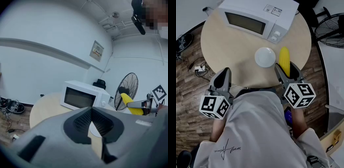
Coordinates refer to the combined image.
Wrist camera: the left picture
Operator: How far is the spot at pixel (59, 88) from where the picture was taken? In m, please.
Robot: 1.233 m
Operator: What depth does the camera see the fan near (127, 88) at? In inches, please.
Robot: 30.0 in
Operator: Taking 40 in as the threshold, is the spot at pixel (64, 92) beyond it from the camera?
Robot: no
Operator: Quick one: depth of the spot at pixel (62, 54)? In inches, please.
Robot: 41.2 in
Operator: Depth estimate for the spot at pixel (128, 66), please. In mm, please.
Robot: 1091 mm
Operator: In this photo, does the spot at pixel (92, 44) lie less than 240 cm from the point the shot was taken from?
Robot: yes
